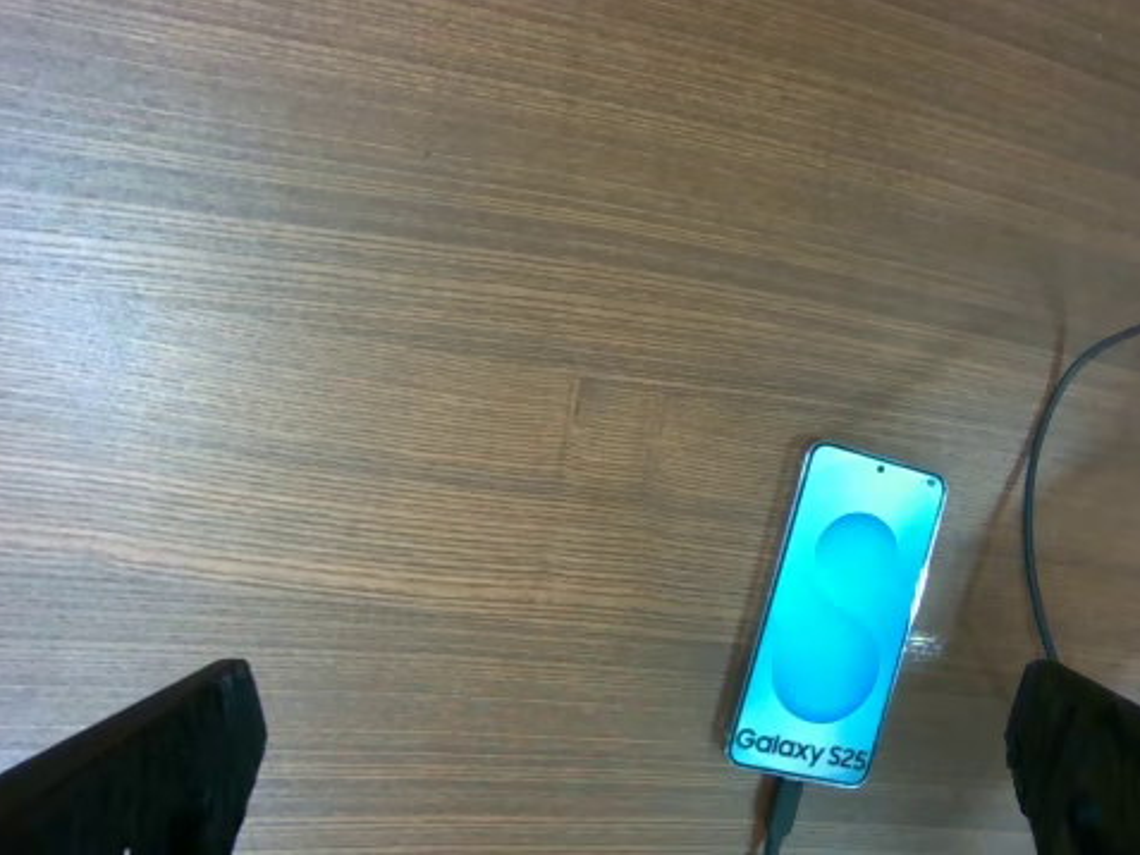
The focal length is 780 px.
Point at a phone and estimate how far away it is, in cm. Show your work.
Pixel: (863, 524)
Endpoints: (793, 778), (881, 460)
Apparent size = sqrt((881 - 793)**2 + (778 - 460)**2) = 330 px
Real size ~ 14.4 cm
Depth = focal length * real size / apparent size = 780 * 14.4 / 330 = 34.0 cm
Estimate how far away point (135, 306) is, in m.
0.280
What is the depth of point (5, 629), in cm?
27.4
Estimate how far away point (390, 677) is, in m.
0.305
